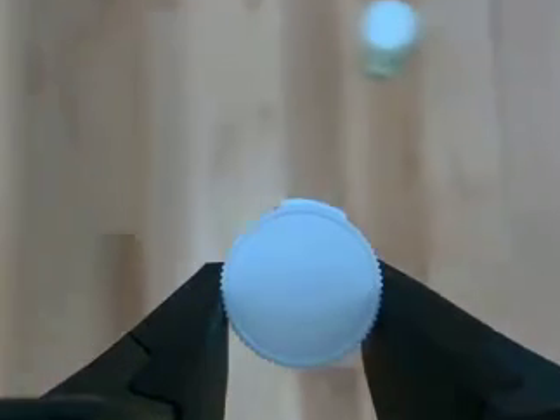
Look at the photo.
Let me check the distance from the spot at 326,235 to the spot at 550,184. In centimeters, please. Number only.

28.8

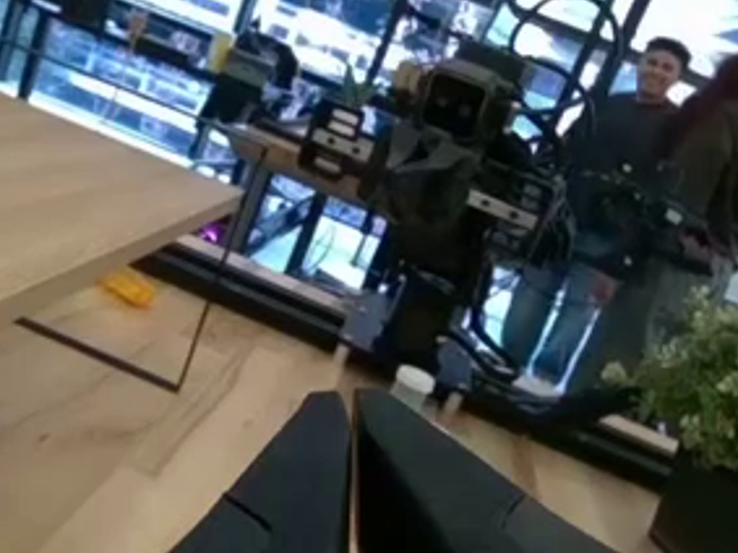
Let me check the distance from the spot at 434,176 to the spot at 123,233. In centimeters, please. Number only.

27.1

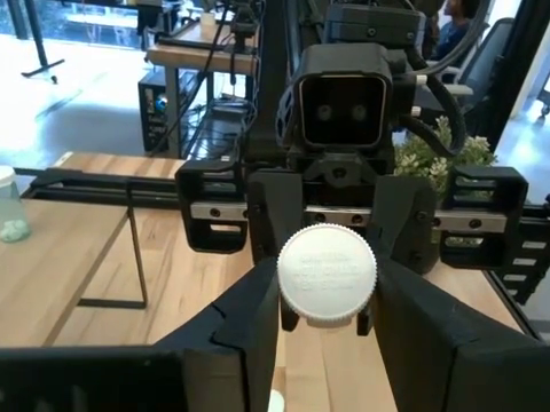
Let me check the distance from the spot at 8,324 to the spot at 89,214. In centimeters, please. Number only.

13.6

